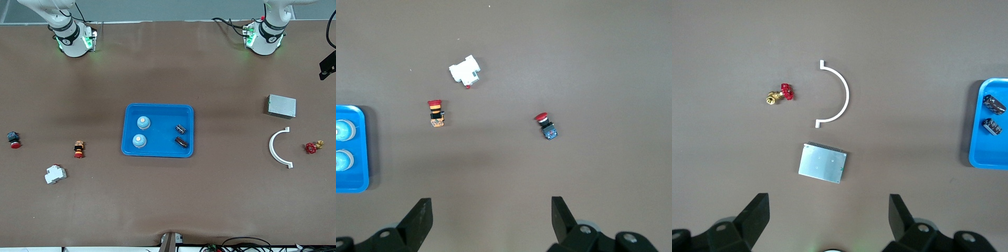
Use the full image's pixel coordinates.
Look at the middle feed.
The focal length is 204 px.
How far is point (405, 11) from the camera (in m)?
0.574
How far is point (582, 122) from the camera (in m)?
0.625
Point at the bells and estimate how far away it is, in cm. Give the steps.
Pixel: (344, 130)
Endpoints: (346, 120), (346, 140)
Size in the image = 140 − 120 = 20 px
Real size ≈ 6.0 cm
Distance from the camera = focal length × real size / size in the image = 204 × 6.0 / 20 = 61.2 cm
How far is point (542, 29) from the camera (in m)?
0.588
